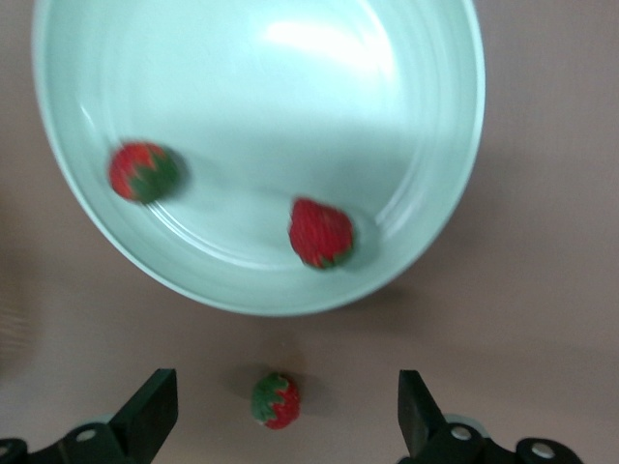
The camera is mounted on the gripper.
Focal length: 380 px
gripper aperture needed for the red strawberry at (321,231)?
A) 3cm
B) 6cm
Answer:
A
Could you estimate how far the red strawberry at (321,231) is from the camera?
A) 9cm
B) 35cm
C) 17cm
Answer:
C
